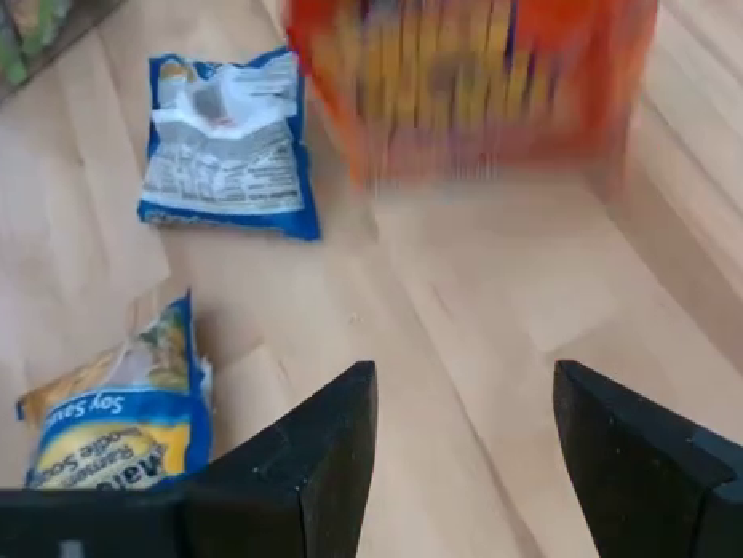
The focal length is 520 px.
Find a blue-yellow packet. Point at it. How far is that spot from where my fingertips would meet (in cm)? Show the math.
Where the fingertips would meet: pixel (472, 379), depth ≈ 10.9 cm
Blue-yellow packet: pixel (119, 416), depth ≈ 27.6 cm
Ahead = object depth − fingertip depth = 27.6 − 10.9 = 16.7 cm
Right of the fingertips ≈ -17.4 cm
Down from the fingertips ≈ 4.9 cm
Straight-line distance = √(ahead² + right² + down²) = √(16.7² + (-17.4)² + 4.9²) = 24.6 cm
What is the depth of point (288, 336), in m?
0.306
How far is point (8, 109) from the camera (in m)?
0.443
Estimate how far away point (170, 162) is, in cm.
31.9
